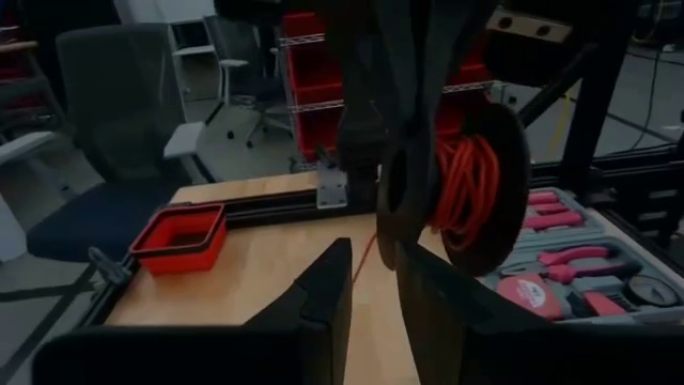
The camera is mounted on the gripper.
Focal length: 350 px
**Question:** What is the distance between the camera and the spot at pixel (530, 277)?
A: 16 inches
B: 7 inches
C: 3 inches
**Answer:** A

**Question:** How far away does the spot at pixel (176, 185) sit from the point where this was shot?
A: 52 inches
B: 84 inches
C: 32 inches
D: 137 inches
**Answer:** A

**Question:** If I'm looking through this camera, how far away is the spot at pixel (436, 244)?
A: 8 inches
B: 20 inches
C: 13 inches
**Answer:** B

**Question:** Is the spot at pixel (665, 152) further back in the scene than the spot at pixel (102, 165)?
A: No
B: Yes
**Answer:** A

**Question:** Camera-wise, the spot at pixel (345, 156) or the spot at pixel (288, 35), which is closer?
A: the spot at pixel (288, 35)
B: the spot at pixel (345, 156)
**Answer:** B

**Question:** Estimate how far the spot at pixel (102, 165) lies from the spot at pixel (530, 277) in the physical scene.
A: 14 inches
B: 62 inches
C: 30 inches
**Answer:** B

